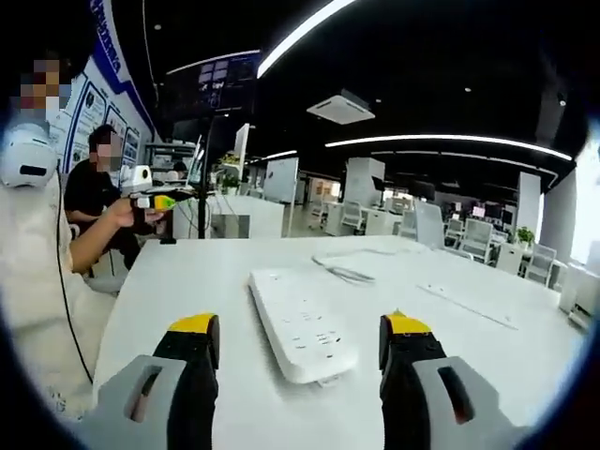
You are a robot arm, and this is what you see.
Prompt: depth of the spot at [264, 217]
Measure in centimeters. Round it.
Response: 213 centimeters

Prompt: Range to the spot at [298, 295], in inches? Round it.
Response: 10 inches

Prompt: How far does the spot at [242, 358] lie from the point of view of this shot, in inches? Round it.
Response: 6 inches

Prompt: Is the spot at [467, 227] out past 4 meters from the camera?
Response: no

